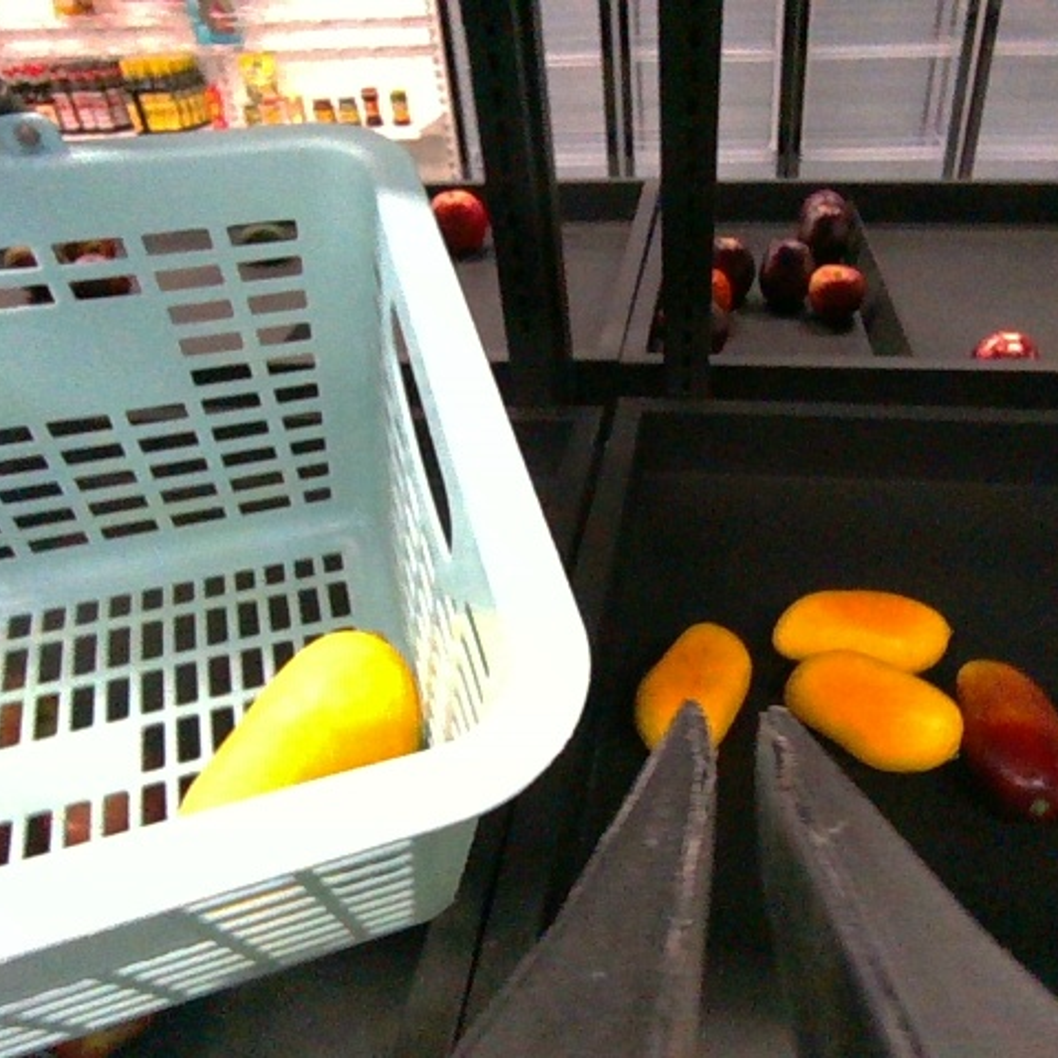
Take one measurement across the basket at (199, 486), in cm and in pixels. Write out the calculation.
Real size ≈ 30.8 cm
Opposite edges: (270, 128), (270, 970)
Size in pixels = 970 − 128 = 842 px
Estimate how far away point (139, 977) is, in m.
0.271
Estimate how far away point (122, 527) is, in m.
0.410
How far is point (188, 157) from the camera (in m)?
0.312
